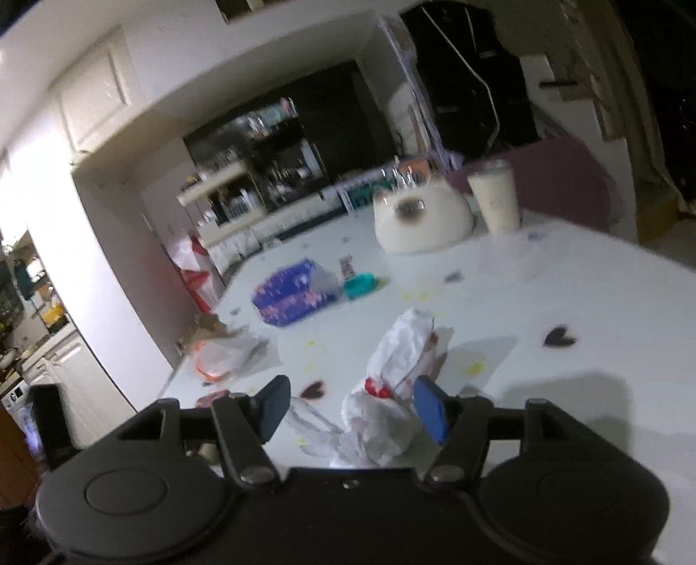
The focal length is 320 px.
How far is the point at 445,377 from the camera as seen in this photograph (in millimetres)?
258

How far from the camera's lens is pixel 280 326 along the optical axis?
48.8 centimetres

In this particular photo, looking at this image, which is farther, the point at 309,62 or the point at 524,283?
the point at 309,62

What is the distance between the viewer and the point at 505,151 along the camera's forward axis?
1045 mm

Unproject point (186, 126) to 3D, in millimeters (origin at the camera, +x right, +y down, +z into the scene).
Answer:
(-843, -884, 1290)

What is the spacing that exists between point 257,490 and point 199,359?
400 mm

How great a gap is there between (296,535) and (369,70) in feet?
5.355

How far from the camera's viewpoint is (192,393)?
0.408 metres

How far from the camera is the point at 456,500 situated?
4.9cm

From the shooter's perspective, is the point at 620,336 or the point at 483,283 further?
the point at 483,283

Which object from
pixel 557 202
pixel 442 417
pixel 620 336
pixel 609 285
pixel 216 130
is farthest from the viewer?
pixel 216 130

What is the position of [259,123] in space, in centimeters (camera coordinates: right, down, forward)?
(-36.4, -68.3, 106.6)

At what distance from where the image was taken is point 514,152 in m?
1.014

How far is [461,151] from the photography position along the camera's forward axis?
41.73 inches

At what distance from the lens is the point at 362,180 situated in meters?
1.146

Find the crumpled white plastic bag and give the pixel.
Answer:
[392,391]

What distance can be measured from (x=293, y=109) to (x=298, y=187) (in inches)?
12.88

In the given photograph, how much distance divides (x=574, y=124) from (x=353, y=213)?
1.115 m
